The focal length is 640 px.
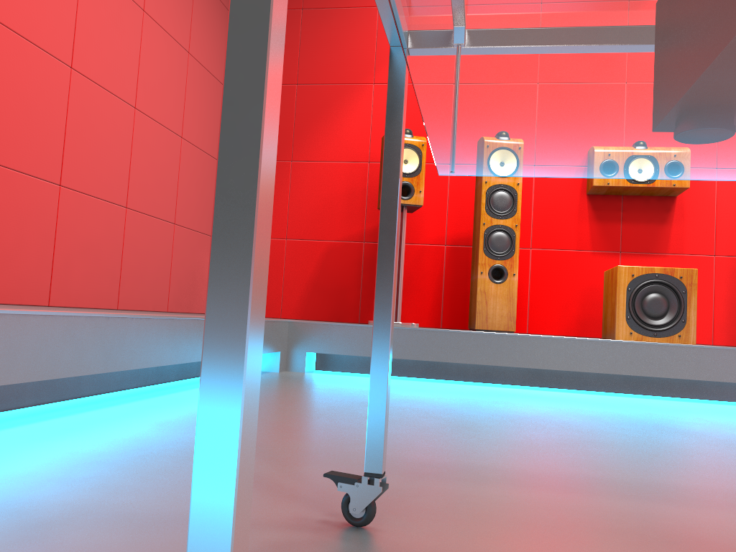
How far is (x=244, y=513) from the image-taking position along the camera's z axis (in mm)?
334

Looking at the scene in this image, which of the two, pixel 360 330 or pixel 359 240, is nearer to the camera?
pixel 360 330

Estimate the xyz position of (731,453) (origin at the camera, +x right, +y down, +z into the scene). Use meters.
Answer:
(0.90, 0.44, 1.57)

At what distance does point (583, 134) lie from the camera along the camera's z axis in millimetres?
647

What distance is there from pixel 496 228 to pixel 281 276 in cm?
144

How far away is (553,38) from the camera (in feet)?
1.44

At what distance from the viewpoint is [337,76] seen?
4.04 metres

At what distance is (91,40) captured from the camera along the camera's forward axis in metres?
2.79

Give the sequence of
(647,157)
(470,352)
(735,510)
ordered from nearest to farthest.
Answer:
(647,157), (735,510), (470,352)

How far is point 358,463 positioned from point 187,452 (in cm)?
33

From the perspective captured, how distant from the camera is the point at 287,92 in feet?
13.4

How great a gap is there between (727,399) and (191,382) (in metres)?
2.40

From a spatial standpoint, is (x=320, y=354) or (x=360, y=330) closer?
(x=360, y=330)

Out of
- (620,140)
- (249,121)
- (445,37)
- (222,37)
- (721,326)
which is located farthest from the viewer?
(222,37)

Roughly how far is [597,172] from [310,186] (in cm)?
331

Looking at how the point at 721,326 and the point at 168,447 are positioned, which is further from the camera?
the point at 721,326

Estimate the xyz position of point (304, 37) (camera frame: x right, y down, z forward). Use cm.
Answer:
(-41, -154, 410)

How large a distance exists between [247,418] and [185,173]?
358 centimetres

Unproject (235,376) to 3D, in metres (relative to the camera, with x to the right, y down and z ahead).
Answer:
(-0.07, 0.05, 0.33)

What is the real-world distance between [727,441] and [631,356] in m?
1.11

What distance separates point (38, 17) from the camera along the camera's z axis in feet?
8.07

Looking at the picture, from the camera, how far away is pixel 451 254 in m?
3.82

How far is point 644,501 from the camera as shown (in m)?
1.07
